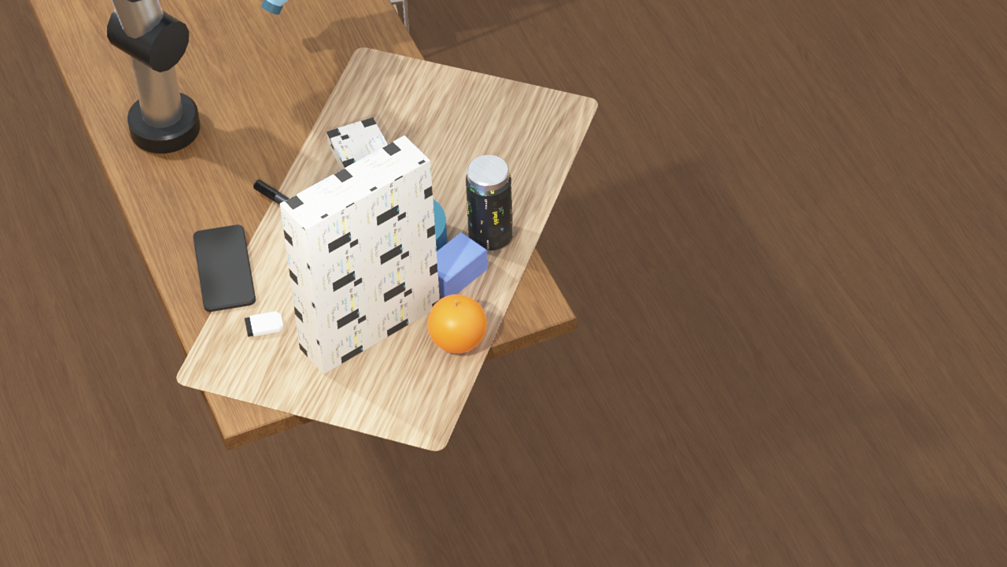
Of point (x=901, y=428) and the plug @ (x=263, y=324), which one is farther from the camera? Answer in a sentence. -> Comparing how far the plug @ (x=263, y=324) and point (x=901, y=428) are from the camera, the farther is point (x=901, y=428).
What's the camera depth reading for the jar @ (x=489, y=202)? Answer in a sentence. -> The scene depth at the jar @ (x=489, y=202) is 3.34 meters.
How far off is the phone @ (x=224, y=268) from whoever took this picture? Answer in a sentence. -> From the lens, the phone @ (x=224, y=268) is about 3.40 meters away.
